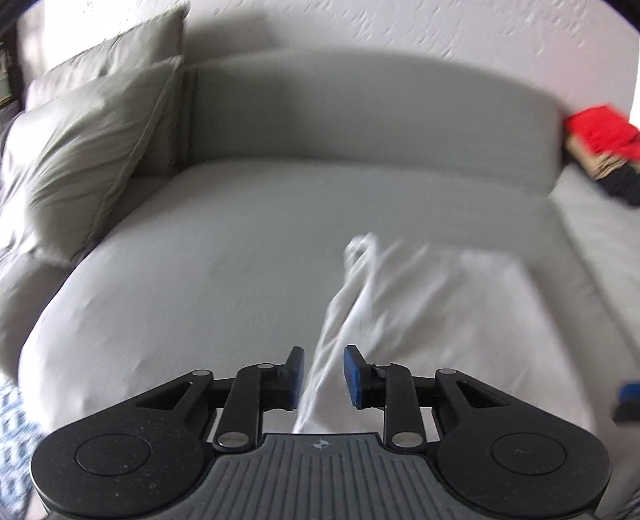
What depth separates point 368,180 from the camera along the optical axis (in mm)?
447

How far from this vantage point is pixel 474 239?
337 millimetres

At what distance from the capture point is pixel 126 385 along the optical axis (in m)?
0.235

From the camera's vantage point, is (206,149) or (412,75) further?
(206,149)

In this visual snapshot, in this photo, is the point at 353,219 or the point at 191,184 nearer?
the point at 353,219

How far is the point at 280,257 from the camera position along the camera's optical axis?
341 millimetres

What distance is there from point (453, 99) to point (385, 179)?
0.270m

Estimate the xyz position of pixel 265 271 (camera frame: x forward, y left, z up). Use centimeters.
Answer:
(32.8, 6.2, 1.0)

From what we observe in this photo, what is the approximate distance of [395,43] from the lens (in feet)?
1.538

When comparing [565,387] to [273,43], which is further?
[273,43]

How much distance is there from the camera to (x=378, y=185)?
43.5cm

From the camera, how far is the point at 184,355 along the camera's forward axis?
0.849 ft

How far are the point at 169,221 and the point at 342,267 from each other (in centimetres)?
29.7

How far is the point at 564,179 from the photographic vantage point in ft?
1.359

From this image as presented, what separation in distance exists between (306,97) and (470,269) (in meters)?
0.485

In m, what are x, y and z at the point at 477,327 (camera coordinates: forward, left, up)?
(0.241, -0.140, -0.042)

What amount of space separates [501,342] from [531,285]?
3.91 inches

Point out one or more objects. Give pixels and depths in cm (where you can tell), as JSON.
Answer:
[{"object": "grey sofa seat", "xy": [220, 260], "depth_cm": 34.7}, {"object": "blue-white rug", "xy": [15, 431]}, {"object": "backrest", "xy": [381, 112], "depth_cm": 53.4}, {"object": "white folded garment", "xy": [439, 319], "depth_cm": 25.0}]
